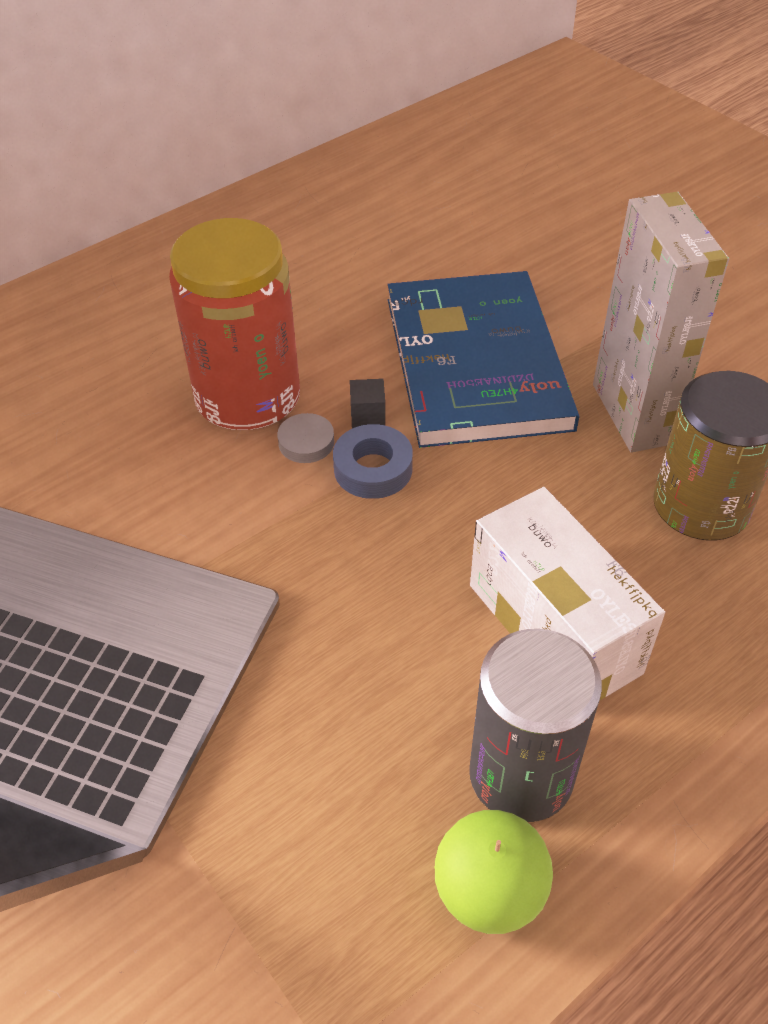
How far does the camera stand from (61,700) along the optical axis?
2.241 ft

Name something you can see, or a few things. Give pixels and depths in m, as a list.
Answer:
- can (715, 456): 0.711 m

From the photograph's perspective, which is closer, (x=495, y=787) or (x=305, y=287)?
(x=495, y=787)

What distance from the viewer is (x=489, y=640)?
2.379 feet

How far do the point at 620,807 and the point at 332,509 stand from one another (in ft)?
1.006

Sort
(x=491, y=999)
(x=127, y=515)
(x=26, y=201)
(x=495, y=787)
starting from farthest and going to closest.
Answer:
(x=26, y=201) → (x=127, y=515) → (x=495, y=787) → (x=491, y=999)

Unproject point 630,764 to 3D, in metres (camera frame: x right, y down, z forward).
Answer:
(0.157, 0.161, 0.664)

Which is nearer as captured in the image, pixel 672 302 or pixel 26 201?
pixel 672 302

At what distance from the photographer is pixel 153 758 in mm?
656

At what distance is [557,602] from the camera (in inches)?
25.72

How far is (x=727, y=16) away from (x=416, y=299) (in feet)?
8.072

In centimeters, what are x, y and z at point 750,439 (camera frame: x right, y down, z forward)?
(24.6, -4.9, 69.7)

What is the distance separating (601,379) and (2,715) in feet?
1.737

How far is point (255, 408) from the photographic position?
0.835 m

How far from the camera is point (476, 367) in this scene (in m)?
0.878

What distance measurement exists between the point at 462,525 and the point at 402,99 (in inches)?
24.28

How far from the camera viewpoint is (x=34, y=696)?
26.97 inches

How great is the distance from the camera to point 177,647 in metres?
0.710
